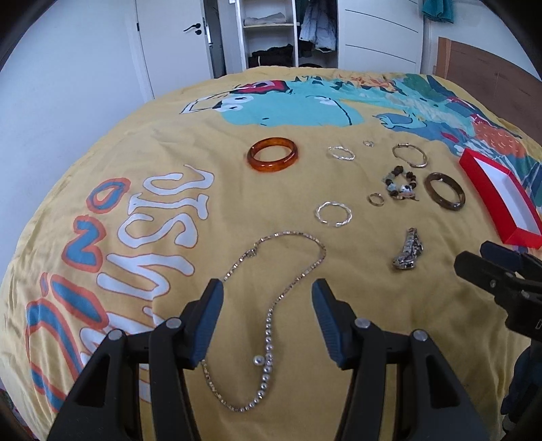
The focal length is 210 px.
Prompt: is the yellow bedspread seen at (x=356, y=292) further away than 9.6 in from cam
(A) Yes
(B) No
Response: B

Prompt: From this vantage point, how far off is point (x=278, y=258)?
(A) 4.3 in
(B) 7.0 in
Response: B

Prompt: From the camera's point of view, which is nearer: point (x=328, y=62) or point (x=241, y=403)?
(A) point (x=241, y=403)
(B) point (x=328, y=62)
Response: A

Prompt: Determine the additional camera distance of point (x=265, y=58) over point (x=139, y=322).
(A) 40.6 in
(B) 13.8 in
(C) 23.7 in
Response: A

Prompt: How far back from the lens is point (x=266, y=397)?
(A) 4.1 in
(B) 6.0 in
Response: A

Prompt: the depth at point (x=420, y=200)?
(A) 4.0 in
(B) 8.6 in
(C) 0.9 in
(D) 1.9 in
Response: B

